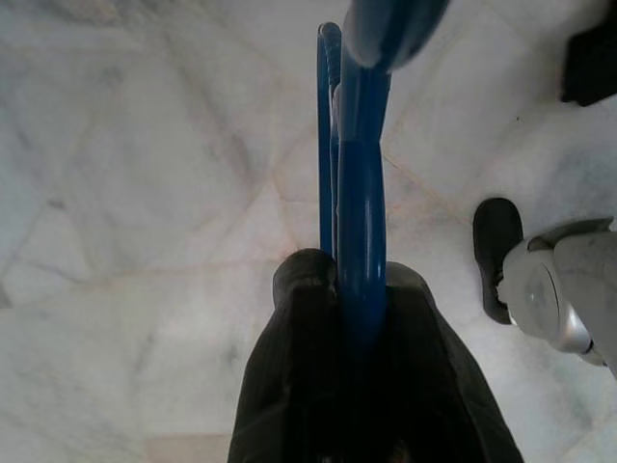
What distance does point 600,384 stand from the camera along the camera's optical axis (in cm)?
61.1

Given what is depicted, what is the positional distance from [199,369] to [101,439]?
0.265m

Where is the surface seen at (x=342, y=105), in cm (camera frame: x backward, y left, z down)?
(-6.6, -0.5, -2.2)

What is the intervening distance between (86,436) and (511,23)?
1037mm

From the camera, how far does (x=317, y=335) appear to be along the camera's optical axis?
0.065 metres

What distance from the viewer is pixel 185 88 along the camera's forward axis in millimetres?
646

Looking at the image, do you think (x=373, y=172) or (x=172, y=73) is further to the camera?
(x=172, y=73)

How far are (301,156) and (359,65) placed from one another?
574 mm

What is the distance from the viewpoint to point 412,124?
0.596 metres

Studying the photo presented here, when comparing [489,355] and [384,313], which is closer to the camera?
[384,313]

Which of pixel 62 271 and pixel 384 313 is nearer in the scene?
pixel 384 313

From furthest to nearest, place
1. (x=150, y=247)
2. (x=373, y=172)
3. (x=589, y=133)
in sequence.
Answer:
(x=150, y=247), (x=589, y=133), (x=373, y=172)

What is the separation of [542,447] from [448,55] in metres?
0.648

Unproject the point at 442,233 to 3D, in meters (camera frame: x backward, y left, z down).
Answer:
(-0.624, -0.213, 0.001)

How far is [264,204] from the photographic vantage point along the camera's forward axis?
64.9cm

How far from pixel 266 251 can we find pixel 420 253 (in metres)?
0.258

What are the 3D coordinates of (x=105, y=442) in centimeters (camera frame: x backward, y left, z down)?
(-75.9, 40.0, 40.9)

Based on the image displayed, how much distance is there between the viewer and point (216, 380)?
2.295 ft

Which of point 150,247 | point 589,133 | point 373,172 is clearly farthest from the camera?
point 150,247

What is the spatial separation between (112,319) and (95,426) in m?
0.227

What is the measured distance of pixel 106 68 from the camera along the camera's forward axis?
0.670 metres

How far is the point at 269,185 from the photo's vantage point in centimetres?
64.3

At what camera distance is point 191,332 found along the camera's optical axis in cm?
69.7
